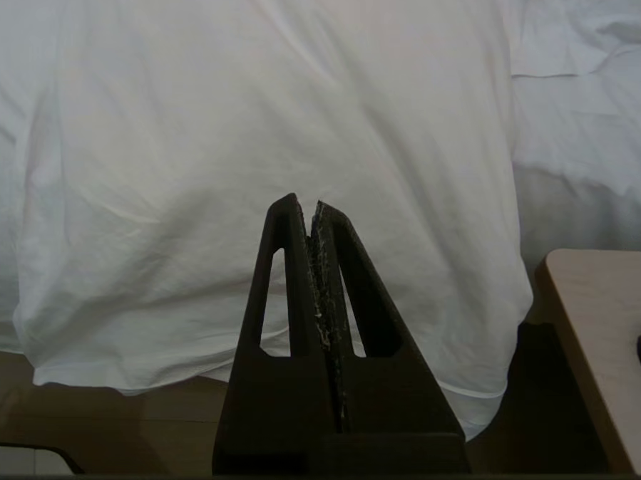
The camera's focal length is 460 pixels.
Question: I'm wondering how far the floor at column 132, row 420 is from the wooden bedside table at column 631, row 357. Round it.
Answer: Around 68 cm.

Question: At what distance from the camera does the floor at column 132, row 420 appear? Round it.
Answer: Around 72 cm.

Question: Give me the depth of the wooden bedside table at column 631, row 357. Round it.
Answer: Around 34 cm.

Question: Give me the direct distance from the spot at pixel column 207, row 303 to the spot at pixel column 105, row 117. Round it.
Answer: Around 15 cm.

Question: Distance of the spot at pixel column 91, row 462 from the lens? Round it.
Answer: Around 68 cm.

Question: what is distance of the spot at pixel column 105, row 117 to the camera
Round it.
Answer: Around 30 cm.

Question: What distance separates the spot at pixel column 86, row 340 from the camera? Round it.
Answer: Around 35 cm.

